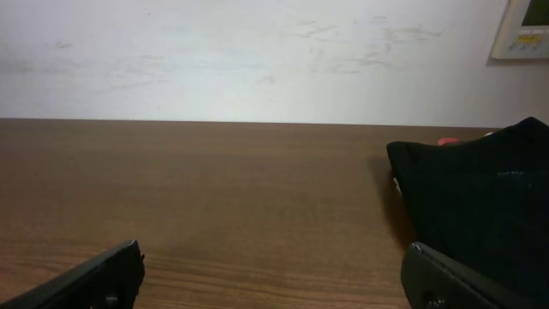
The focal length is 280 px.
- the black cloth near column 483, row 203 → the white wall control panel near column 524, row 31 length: 37.6 centimeters
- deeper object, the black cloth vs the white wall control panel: the white wall control panel
